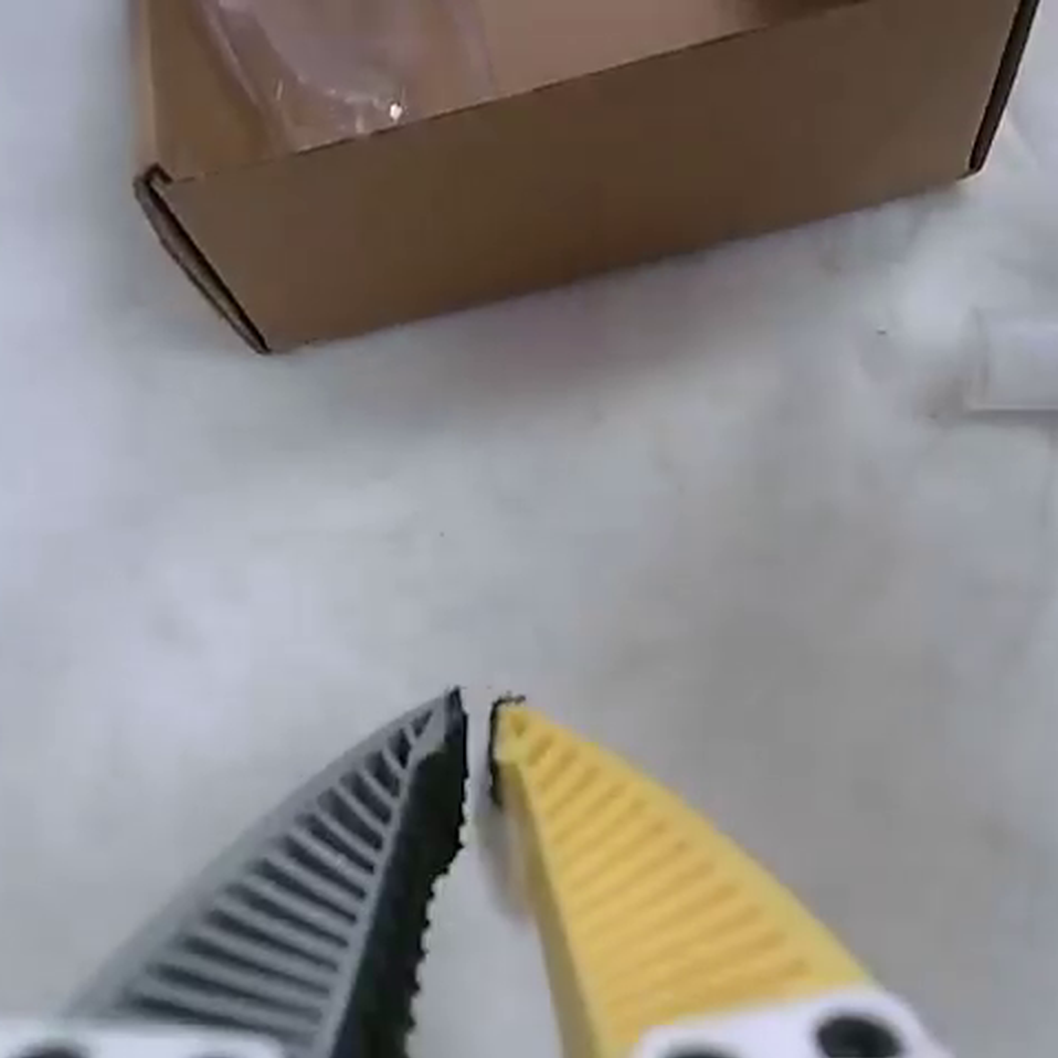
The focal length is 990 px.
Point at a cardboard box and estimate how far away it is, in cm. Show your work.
Pixel: (643, 131)
Edges: (138, 175), (964, 175)
Apparent size = 964 − 138 = 826 px
Actual size ≈ 15.8 cm
Distance = focal length × actual size / apparent size = 990 × 15.8 / 826 = 18.9 cm
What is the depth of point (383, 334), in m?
0.22
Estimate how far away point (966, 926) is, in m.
0.15
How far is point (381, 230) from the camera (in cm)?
19.0
